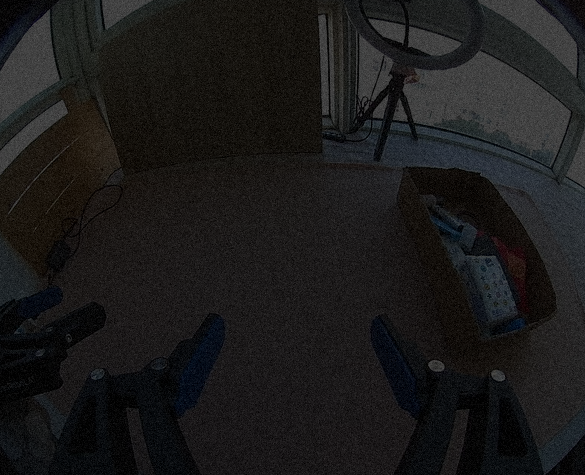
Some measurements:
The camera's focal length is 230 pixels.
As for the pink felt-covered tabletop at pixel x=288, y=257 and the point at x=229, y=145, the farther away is the point at x=229, y=145.
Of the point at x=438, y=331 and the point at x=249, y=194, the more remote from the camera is the point at x=249, y=194.
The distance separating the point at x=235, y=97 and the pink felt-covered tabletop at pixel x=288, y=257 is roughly 35.4 cm.
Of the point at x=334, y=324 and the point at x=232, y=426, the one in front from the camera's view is the point at x=232, y=426.
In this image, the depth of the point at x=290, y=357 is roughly 21.3 cm.
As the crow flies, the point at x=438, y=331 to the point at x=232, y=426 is 24.1 cm.
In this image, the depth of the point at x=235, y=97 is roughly 41.3 cm.
